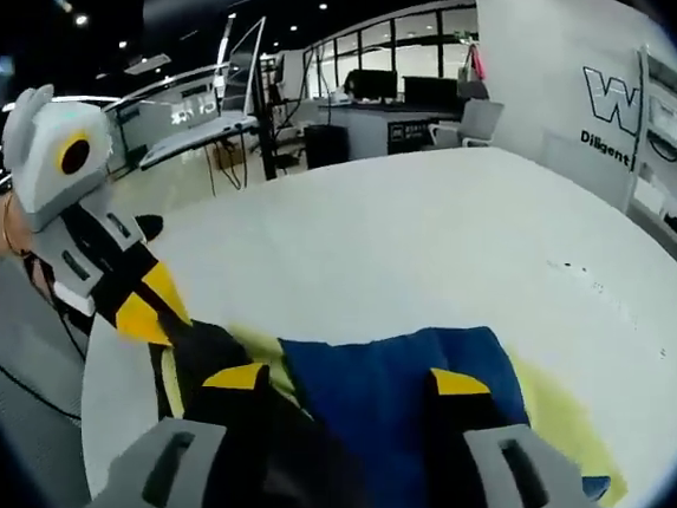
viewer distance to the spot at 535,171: 0.558 metres
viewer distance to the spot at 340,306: 0.215 metres
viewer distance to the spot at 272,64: 2.347 metres
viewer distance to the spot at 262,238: 0.312 metres
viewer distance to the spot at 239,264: 0.273 metres
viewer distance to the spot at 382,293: 0.225 metres
